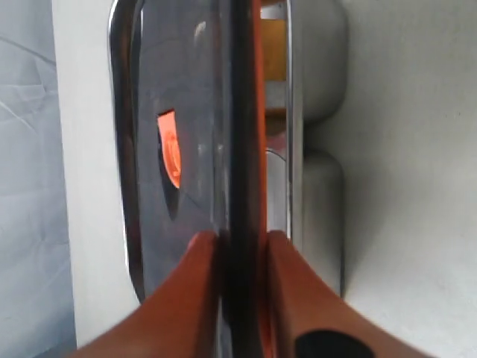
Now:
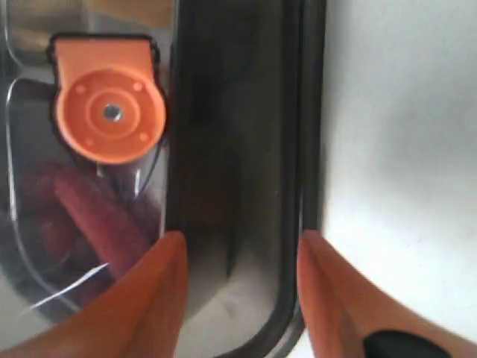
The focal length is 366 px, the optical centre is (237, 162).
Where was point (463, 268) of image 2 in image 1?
out of view
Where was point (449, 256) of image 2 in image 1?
out of view
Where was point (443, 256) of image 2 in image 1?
out of view
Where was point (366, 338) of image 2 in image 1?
on the gripper
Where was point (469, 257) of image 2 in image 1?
out of view
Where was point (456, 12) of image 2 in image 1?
out of view
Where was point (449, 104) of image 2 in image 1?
out of view
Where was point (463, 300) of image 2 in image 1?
out of view
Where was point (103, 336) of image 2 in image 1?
on the gripper
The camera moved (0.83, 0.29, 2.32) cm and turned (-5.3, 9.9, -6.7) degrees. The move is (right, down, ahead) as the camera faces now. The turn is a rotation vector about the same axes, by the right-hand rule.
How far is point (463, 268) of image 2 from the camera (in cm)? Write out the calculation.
Match in image 1: out of view, so can't triangulate
Depth: about 13.4 cm
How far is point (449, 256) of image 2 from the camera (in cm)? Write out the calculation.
Match in image 1: out of view, so can't triangulate
Depth: about 13.6 cm
